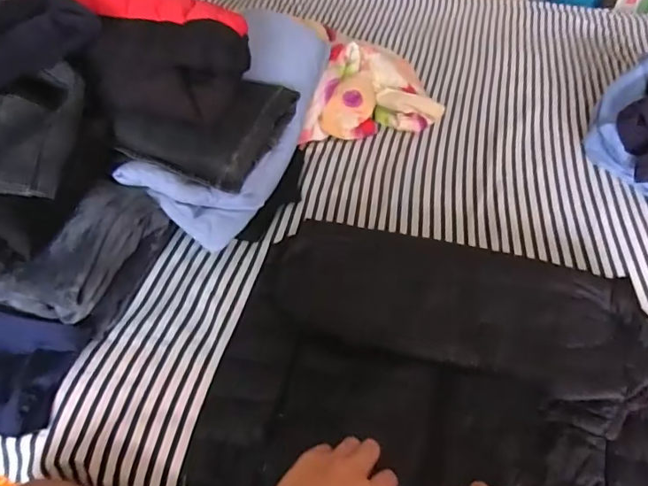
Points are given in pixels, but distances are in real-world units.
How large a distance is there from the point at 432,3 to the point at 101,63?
4.207 ft

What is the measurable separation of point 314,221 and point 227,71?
0.300 m

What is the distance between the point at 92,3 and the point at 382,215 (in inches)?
22.76

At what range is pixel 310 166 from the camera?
39.61 inches

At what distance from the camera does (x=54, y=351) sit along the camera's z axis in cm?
68.0

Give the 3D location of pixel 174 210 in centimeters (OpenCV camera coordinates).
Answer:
(-24.0, -5.5, 80.5)

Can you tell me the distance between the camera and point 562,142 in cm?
102.2

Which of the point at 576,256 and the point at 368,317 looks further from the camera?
the point at 576,256

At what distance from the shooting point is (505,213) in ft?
2.931

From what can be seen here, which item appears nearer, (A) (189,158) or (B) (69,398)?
(B) (69,398)

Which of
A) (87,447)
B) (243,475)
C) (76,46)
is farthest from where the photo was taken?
(76,46)

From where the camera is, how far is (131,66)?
753mm

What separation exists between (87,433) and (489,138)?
0.878 metres

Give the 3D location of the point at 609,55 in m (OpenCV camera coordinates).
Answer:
(0.759, -0.501, 1.284)

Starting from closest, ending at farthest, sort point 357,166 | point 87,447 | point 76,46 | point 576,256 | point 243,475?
point 243,475
point 87,447
point 76,46
point 576,256
point 357,166

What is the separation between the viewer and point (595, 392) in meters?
0.628

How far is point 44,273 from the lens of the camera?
25.55 inches

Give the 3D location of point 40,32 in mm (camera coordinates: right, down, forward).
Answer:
(-383, -286, 654)

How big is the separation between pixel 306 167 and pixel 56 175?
479mm

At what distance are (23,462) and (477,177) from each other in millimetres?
831

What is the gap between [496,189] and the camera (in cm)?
93.7

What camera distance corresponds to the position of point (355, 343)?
2.280ft

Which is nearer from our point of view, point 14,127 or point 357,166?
point 14,127
